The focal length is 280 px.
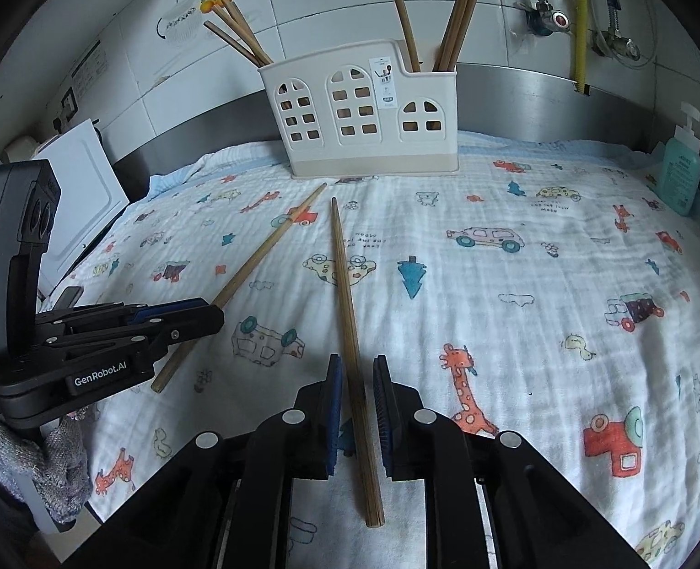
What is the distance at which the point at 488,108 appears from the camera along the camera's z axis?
0.307m

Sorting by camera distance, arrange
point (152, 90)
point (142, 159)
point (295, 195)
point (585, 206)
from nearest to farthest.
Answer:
point (585, 206) < point (295, 195) < point (152, 90) < point (142, 159)

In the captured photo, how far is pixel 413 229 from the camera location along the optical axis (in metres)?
0.198

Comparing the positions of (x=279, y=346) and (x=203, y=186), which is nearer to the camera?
(x=279, y=346)

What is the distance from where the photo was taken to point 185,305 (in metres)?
0.162

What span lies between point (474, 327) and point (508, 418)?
5.1 cm

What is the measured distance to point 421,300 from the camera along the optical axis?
15.2 centimetres

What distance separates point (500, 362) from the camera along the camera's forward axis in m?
0.117

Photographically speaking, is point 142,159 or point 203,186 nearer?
point 203,186

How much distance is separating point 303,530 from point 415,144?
29.7cm

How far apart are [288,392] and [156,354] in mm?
68

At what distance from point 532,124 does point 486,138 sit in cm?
9.0

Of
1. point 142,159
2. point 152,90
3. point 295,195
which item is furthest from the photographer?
point 142,159

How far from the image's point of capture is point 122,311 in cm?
13.6

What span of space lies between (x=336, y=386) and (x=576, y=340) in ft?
0.413

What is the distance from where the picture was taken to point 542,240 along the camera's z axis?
16.8 centimetres

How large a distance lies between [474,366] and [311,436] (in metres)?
0.086

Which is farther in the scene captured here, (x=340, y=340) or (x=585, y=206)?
(x=585, y=206)

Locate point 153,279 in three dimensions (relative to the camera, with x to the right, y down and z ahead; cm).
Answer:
(-19.5, -0.7, 23.0)

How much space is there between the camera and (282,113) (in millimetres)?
255

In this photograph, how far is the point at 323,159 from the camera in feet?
0.932

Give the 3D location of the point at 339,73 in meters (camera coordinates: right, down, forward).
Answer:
(-0.010, -0.193, 0.204)

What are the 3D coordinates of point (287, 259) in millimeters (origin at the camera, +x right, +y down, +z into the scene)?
(-46, -18, 203)
